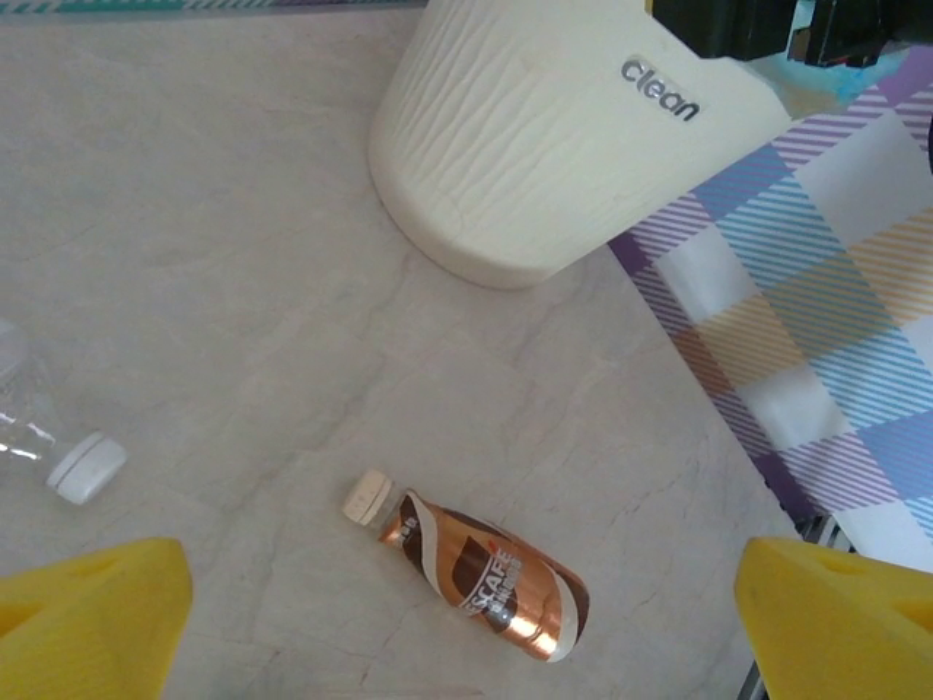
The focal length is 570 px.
Would 'it's to the right of the brown-labelled bottle seen at (481, 570)' be a correct hint for locating the white cap seen at (80, 467) in this photo?
=> no
From the camera's angle, does the white cap seen at (80, 467) head right if it's pushed away from the brown-labelled bottle seen at (481, 570)?
=> no
